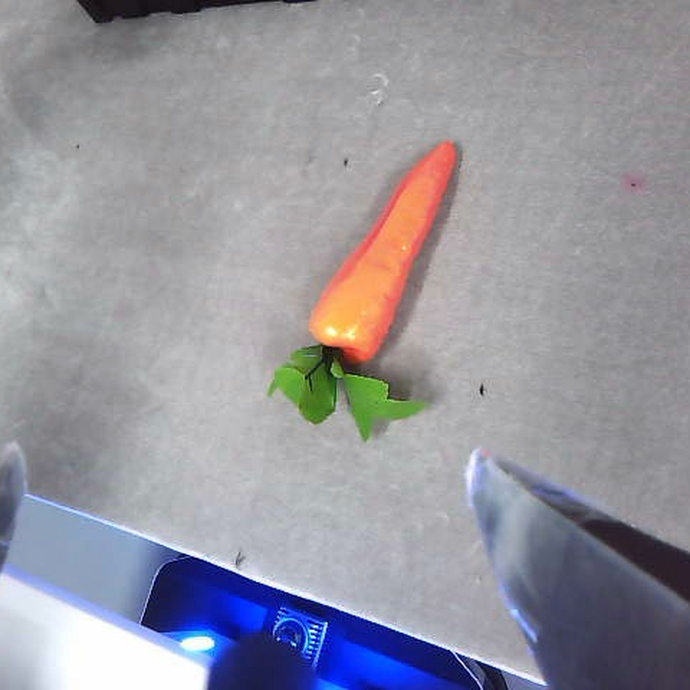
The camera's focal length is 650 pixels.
- Determine if the end effector, advanced 16 centimeters along its pointing direction, would still be short of the carrot at (384,259).
- Yep.
- Relative to the hand, does the carrot at (384,259) fall on the left or right? Use a full sentence.
- In this image, the carrot at (384,259) sits on the gripper's right.
